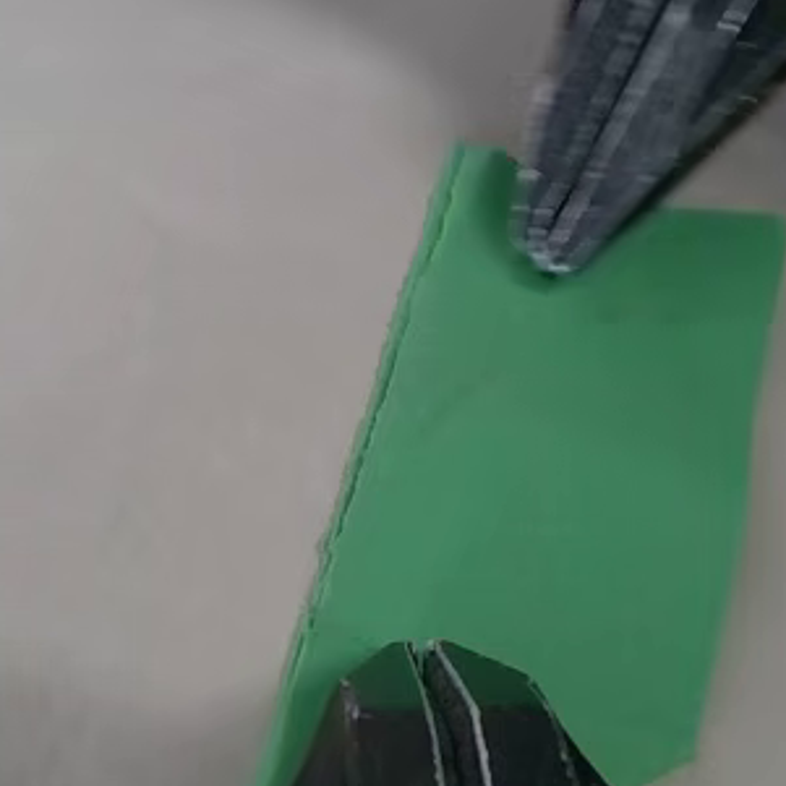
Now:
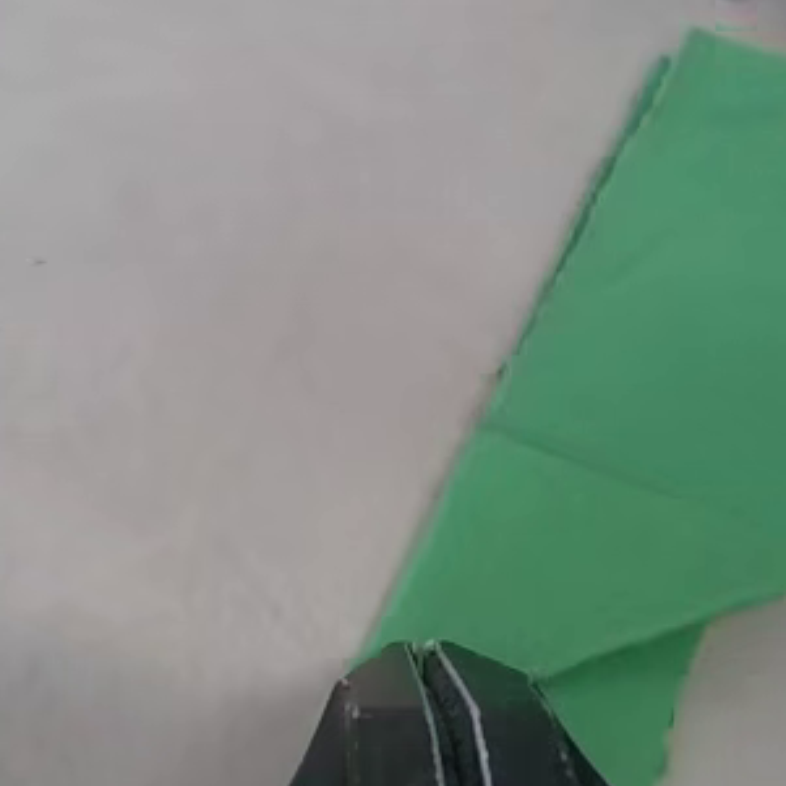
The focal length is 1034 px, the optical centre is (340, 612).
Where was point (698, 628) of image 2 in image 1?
hidden
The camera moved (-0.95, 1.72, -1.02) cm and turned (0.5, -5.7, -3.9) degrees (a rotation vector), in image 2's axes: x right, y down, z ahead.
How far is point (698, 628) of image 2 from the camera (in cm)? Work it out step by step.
Same point in image 1: hidden, so can't triangulate
Depth by eye ≈ 10.9 cm
